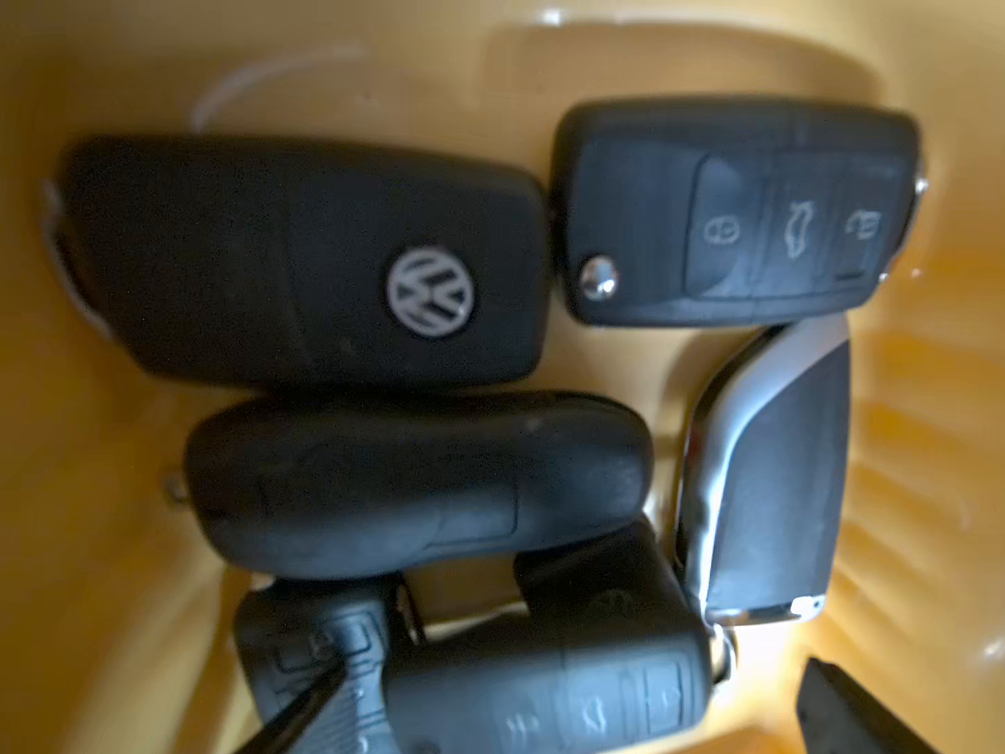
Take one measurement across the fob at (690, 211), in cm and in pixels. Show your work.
Physical size ≈ 6.1 cm
Edge pixels: (555, 213), (914, 208)
Size in pixels = sqrt((914 - 555)^2 + (213 - 208)^2) = 359 px
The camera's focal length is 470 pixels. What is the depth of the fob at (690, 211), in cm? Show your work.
Depth = focal length * physical size / size in pixels = 470 * 6.1 / 359 = 8.0 cm
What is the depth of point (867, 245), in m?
0.080
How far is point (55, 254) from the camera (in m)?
0.069
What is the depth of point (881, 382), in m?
0.111
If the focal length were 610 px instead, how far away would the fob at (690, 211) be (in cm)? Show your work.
Depth = focal length * physical size / size in pixels = 610 * 6.1 / 359 = 10.4 cm
